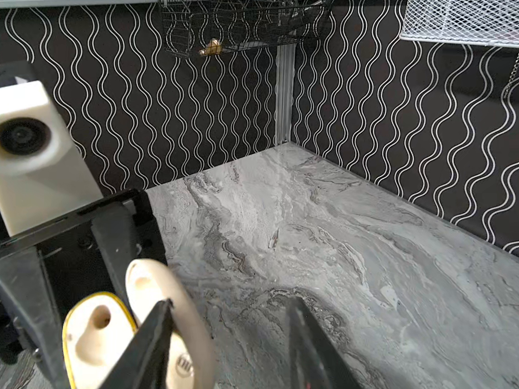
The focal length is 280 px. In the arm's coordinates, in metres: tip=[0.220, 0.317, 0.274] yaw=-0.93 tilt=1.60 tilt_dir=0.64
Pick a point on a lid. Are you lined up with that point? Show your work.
Lid: at (185, 349)
Going straight down, the gripper lands: below the image
Offset right in the image ≈ -0.013 m
Offset up in the image ≈ -0.009 m, after correcting for the viewing angle (in raw pixels, the point is above the landing spot)
Image right, in the arm's axes = (cos(yaw), sin(yaw)) = (cos(-0.93), sin(-0.93)) = (0.598, -0.802)
Image up, in the arm's axes = (-sin(yaw), cos(yaw)) = (0.802, 0.598)
Move = offset right * image right + offset up * image up = -0.013 * (0.598, -0.802) + (-0.009) * (0.802, 0.598) = (-0.015, 0.005) m
New position = tip + move = (0.220, 0.317) + (-0.015, 0.005) = (0.205, 0.322) m
Distance to move = sqrt((-0.015)^2 + 0.005^2) = 0.016 m
Lined up (within 0.02 m)? 0.016 < 0.02, so yes
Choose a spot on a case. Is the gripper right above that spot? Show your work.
Case: at (97, 341)
Going straight down, the gripper lands: below the image
Offset right in the image ≈ -0.044 m
Offset up in the image ≈ -0.004 m
Image right, in the arm's axes = (cos(yaw), sin(yaw)) = (cos(-0.93), sin(-0.93)) = (0.598, -0.802)
Image up, in the arm's axes = (-sin(yaw), cos(yaw)) = (0.802, 0.598)
Move = offset right * image right + offset up * image up = -0.044 * (0.598, -0.802) + (-0.004) * (0.802, 0.598) = (-0.030, 0.033) m
New position = tip + move = (0.220, 0.317) + (-0.030, 0.033) = (0.190, 0.350) m
Distance to move = sqrt((-0.030)^2 + 0.033^2) = 0.045 m
Lined up (within 0.02 m)? 0.045 >= 0.02, so no
